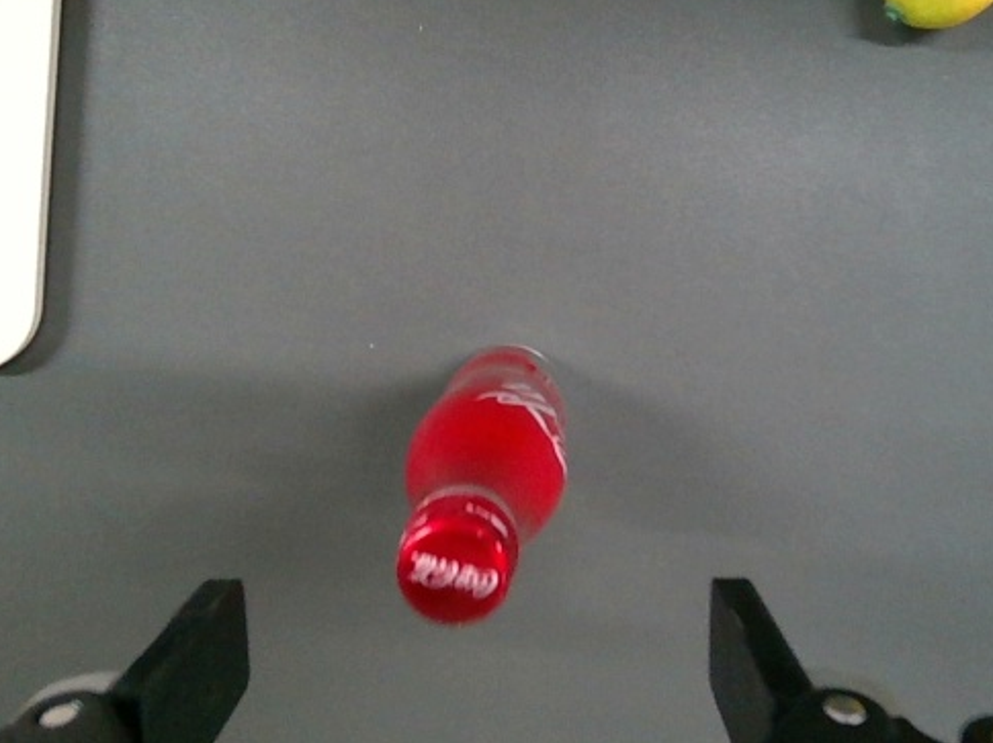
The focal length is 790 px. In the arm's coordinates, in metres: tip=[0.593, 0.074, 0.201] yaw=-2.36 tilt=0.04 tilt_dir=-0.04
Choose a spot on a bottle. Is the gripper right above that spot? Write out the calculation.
Bottle: pixel (484, 463)
Spot straight below the gripper: (478, 554)
Error right in the picture: about -0.001 m
Error up in the picture: about 0.008 m
Picture right, in the arm's axes = (cos(yaw), sin(yaw)) = (cos(-2.36), sin(-2.36)) = (-0.710, -0.704)
Picture up, in the arm's axes = (-sin(yaw), cos(yaw)) = (0.704, -0.710)
Move = error right * picture right + error up * picture up = -0.001 * (-0.710, -0.704) + 0.008 * (0.704, -0.710) = (0.006, -0.005) m
Goal = tip + move = (0.593, 0.074) + (0.006, -0.005) = (0.599, 0.069) m
Distance to move = sqrt(0.006^2 + (-0.005)^2) = 0.008 m
Lined up (within 0.02 m)? 0.008 < 0.02, so yes
